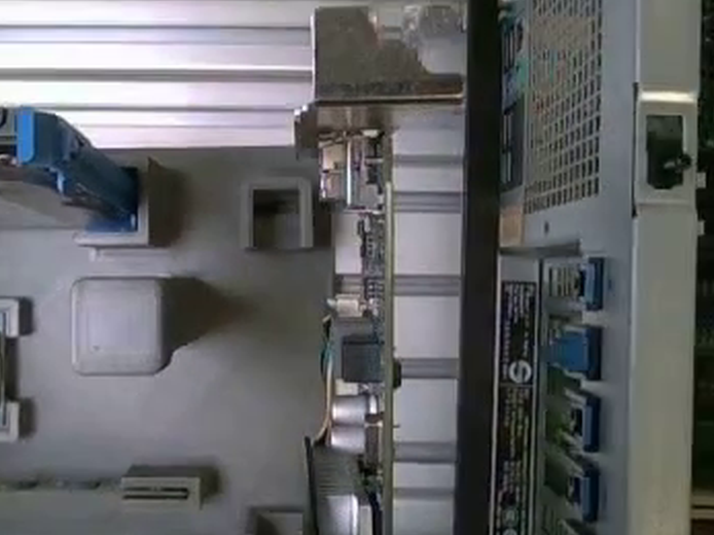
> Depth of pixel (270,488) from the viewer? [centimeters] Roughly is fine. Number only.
38
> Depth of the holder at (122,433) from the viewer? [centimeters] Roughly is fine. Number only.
37
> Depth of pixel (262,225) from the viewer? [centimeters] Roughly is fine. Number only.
36
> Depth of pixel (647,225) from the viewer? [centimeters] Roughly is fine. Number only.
22
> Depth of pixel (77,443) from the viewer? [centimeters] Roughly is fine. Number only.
37
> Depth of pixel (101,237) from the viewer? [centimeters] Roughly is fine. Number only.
35
